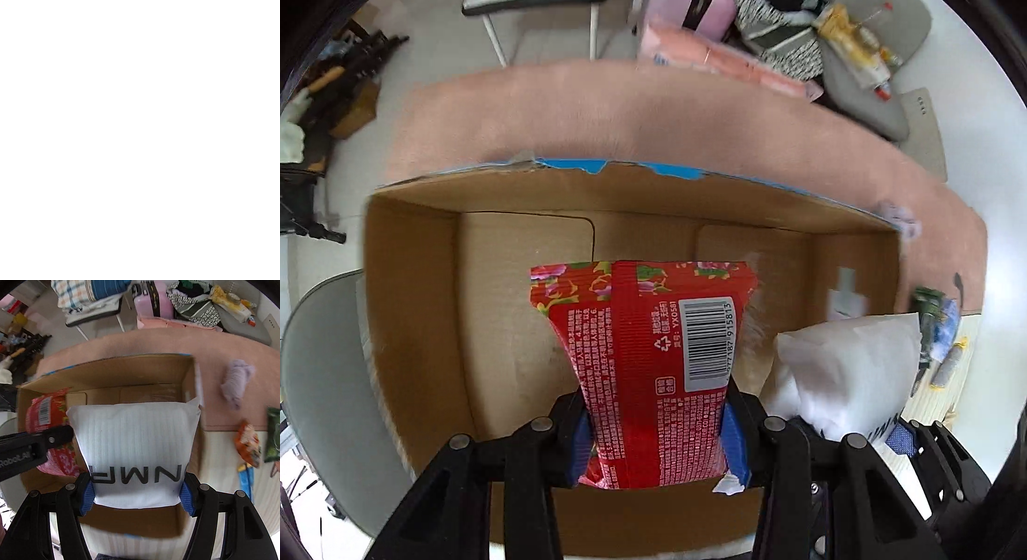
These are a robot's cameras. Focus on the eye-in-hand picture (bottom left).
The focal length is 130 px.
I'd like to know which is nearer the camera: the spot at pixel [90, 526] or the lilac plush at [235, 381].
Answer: The spot at pixel [90, 526]
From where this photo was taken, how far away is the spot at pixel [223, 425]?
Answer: Approx. 0.233 meters
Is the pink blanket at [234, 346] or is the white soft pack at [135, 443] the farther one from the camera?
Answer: The pink blanket
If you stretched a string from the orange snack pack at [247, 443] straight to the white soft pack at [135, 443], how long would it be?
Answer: Approx. 0.226 meters
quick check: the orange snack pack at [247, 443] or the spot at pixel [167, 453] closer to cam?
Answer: The spot at pixel [167, 453]
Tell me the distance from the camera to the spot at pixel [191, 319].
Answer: Approx. 0.577 meters
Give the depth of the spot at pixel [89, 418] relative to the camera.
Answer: Approx. 0.091 meters
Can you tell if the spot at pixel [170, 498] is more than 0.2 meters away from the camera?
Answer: No
